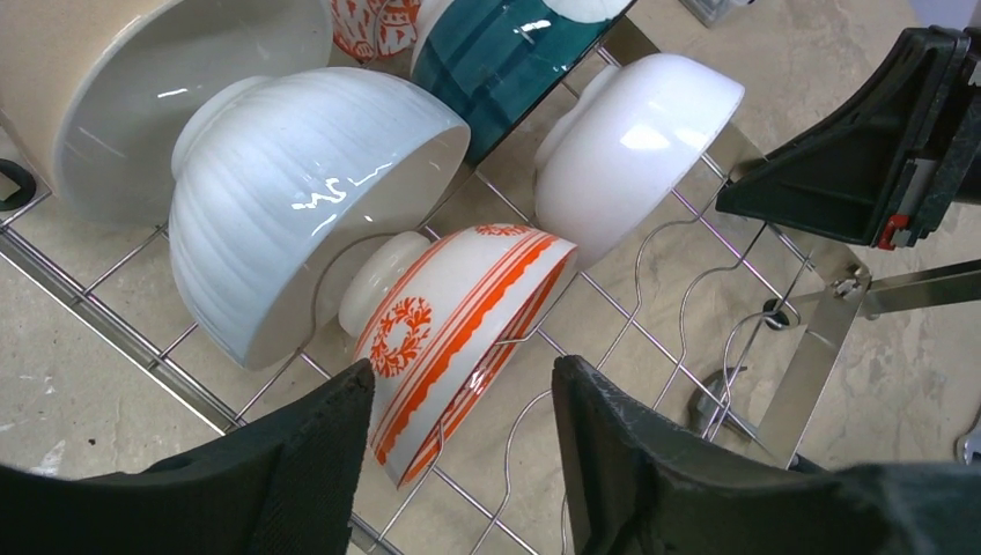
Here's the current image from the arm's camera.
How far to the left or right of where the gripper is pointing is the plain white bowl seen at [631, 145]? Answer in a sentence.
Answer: The lateral shift required before the jaws line up with the plain white bowl seen at [631, 145] is 6 cm to the right.
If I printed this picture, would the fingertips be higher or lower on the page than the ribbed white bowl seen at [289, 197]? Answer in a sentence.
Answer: The fingertips are lower in the picture.
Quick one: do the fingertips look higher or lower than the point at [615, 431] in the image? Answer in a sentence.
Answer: The fingertips are higher in the image.
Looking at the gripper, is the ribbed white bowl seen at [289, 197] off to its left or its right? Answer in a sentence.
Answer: In this image, the ribbed white bowl seen at [289, 197] sits on the gripper's left.
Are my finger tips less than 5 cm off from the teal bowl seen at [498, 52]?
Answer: No.
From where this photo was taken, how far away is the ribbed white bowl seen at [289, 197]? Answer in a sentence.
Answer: The depth of the ribbed white bowl seen at [289, 197] is 13 cm.
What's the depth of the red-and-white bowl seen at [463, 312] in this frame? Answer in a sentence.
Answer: From the viewpoint of this photo, the red-and-white bowl seen at [463, 312] is 15 cm away.
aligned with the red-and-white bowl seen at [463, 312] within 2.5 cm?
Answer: Yes.
